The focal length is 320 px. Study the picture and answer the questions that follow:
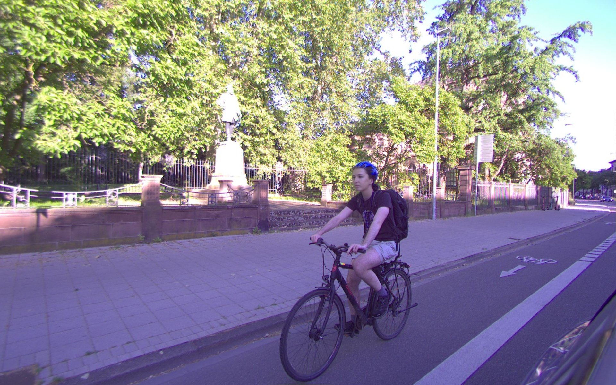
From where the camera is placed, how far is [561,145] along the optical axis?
87.0 ft

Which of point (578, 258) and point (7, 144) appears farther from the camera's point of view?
point (7, 144)

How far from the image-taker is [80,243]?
6.35 meters

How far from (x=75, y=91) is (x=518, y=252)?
10.5 m

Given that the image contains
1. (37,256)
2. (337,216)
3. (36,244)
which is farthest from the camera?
(36,244)

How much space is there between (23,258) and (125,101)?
3.17 metres

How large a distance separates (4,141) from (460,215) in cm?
1844

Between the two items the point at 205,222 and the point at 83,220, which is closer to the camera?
the point at 83,220

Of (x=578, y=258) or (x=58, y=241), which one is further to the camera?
(x=578, y=258)

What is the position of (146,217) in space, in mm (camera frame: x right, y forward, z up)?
(-3502, 7096, -620)

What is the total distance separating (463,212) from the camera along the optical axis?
17.7 m

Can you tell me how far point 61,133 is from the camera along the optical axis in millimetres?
5470

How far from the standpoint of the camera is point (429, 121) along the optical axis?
1433 centimetres

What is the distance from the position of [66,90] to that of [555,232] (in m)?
15.9

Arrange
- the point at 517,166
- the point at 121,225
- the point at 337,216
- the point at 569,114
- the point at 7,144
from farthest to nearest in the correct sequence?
the point at 517,166, the point at 569,114, the point at 7,144, the point at 121,225, the point at 337,216

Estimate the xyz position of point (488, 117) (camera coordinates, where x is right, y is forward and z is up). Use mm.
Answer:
(14000, 24197, 5237)

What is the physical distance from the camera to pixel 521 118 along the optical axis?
79.1 ft

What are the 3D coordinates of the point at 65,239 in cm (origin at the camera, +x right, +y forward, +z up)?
(-463, 619, -94)

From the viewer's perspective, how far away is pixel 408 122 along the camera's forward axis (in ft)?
46.1

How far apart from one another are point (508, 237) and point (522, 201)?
17638mm

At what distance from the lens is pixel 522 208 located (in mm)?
24261

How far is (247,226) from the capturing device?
881cm

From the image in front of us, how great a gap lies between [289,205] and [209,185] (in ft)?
15.8
